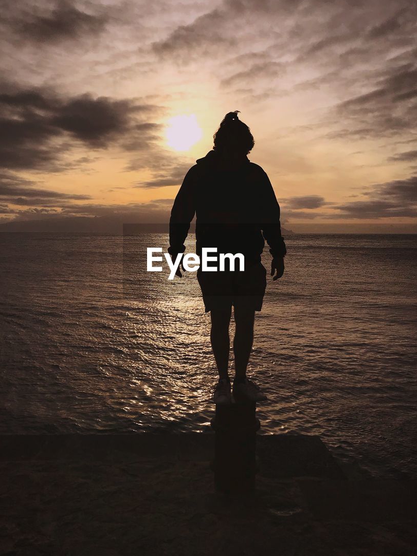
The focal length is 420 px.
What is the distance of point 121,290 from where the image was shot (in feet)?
45.8

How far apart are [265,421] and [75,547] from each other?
2.29 meters

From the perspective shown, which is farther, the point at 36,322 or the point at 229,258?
the point at 36,322

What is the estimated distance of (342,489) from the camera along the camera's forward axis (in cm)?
320

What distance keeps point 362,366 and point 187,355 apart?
8.53 feet

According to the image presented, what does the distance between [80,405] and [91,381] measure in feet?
2.54

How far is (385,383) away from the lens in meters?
5.53

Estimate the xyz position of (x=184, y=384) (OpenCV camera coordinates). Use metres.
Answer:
(-0.30, 1.33, 5.34)

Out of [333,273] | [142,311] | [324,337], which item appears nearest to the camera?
[324,337]

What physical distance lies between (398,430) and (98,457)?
2841mm

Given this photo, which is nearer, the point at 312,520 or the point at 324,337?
the point at 312,520

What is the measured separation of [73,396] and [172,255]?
2451mm

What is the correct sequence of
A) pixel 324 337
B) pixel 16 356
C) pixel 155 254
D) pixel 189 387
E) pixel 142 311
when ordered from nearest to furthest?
pixel 189 387 < pixel 16 356 < pixel 324 337 < pixel 142 311 < pixel 155 254

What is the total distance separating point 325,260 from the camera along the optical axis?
33335 mm

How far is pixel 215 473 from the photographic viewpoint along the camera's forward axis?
3.10 m

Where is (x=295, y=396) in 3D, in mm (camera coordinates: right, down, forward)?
(1007, 1379, 4979)

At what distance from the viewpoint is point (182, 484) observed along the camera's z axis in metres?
3.17

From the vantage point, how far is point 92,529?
2662 millimetres

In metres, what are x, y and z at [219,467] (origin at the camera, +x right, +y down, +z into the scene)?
(0.08, 1.35, 3.06)

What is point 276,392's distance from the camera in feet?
16.8

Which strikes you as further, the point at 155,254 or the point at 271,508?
the point at 155,254

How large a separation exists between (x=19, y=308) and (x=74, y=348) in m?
4.06

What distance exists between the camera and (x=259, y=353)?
6745 mm
